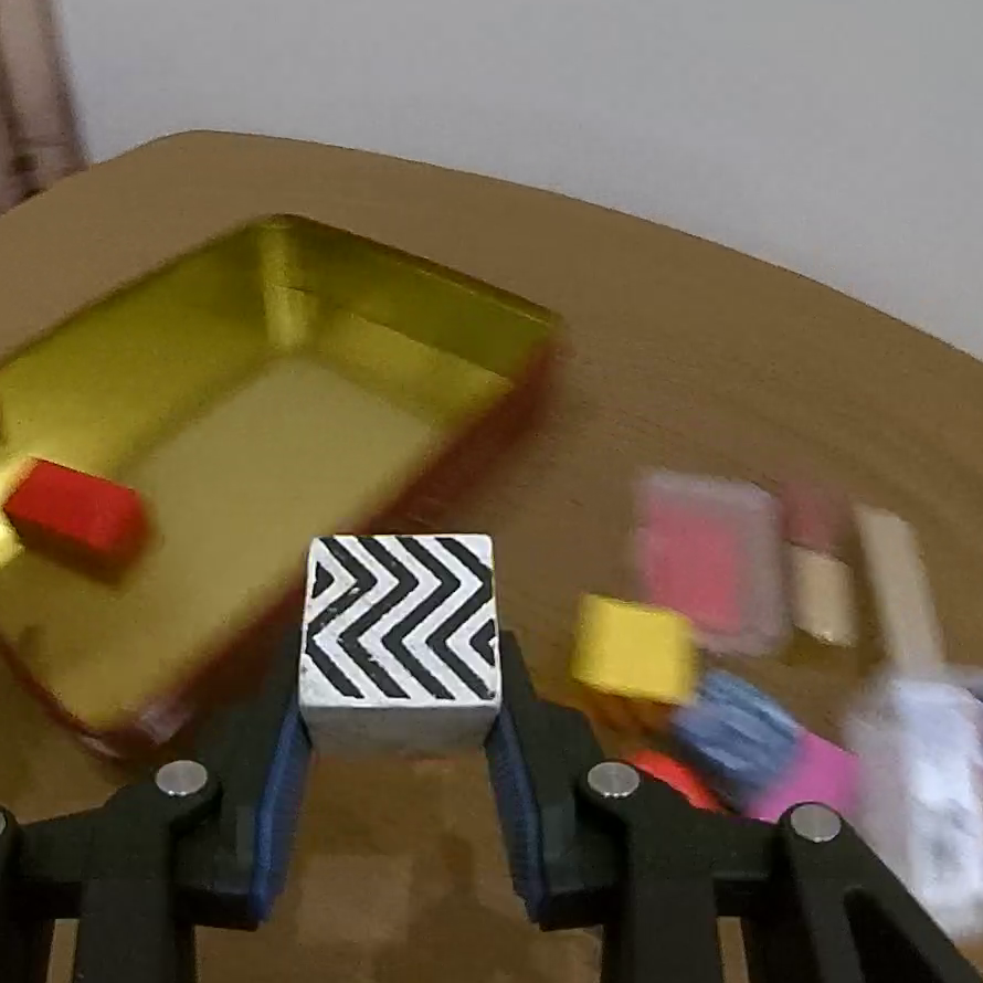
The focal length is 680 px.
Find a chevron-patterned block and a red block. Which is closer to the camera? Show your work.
Chevron-patterned block: pixel (402, 642), depth ~ 10.2 cm
Red block: pixel (76, 522), depth ~ 24.2 cm
Comparison: 10.2 < 24.2
Closer to the camera: chevron-patterned block
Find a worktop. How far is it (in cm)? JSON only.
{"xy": [791, 411], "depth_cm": 32.1}
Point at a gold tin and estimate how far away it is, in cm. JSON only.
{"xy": [407, 288], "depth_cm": 33.3}
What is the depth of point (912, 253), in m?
0.360
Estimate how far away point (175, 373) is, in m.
0.336
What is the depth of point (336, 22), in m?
0.525
